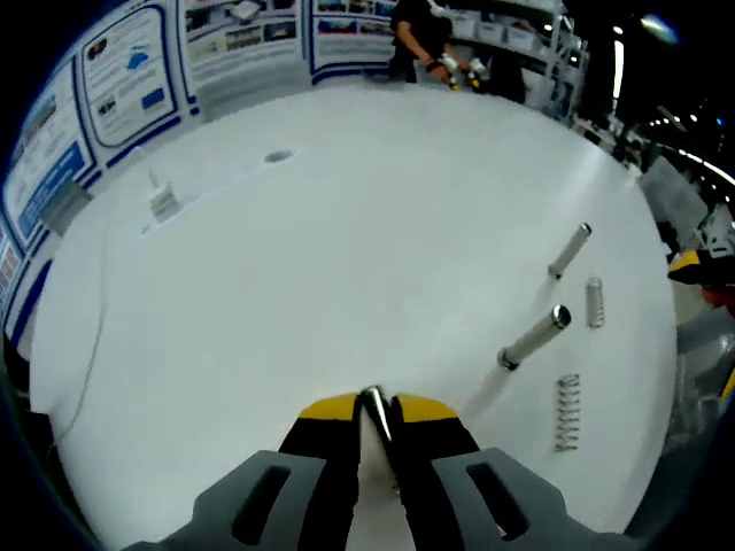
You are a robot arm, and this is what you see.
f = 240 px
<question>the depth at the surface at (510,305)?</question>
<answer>~15.8 cm.</answer>
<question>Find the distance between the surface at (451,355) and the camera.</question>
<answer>~13.8 cm.</answer>
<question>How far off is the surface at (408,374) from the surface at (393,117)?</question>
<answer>~48.7 cm.</answer>
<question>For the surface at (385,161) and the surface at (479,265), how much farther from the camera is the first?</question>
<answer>~10.2 cm.</answer>
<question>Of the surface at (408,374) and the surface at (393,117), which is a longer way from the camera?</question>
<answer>The surface at (393,117).</answer>
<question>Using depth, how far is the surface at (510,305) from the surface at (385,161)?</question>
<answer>~22.8 cm.</answer>
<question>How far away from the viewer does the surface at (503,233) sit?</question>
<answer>~20.6 cm.</answer>
